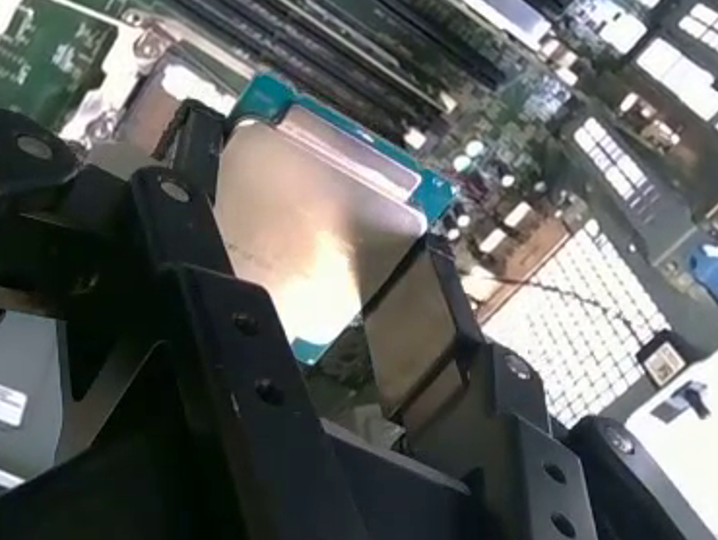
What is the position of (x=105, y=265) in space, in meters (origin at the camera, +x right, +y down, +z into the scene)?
(-0.033, -0.001, 0.098)

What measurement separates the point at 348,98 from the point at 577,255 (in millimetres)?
123

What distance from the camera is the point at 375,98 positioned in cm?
34.2

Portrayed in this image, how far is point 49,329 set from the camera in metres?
0.330

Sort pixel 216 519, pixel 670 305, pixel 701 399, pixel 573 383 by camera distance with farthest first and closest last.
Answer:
1. pixel 573 383
2. pixel 670 305
3. pixel 701 399
4. pixel 216 519

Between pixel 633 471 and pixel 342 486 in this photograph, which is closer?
pixel 342 486

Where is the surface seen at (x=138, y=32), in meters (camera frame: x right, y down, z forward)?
(-0.092, -0.100, 0.310)

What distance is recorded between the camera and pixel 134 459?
74 millimetres

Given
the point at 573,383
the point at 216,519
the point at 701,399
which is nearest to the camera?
the point at 216,519

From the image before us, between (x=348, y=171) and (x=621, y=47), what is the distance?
0.835 ft

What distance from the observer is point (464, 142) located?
1.196 feet

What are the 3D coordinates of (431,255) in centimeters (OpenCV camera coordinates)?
(1.3, -0.3, 14.6)

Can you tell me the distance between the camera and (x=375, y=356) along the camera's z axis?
148mm

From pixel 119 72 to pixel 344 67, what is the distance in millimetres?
98

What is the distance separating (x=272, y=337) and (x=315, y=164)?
0.180ft

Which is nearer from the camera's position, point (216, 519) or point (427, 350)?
point (216, 519)

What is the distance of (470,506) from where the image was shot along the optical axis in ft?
0.304

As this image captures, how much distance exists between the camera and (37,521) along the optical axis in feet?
0.209

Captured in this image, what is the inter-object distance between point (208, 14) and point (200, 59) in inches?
0.83

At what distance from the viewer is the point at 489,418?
106 mm

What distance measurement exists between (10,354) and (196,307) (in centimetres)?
25.6

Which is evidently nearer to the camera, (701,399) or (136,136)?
(701,399)

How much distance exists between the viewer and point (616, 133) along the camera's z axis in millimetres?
331
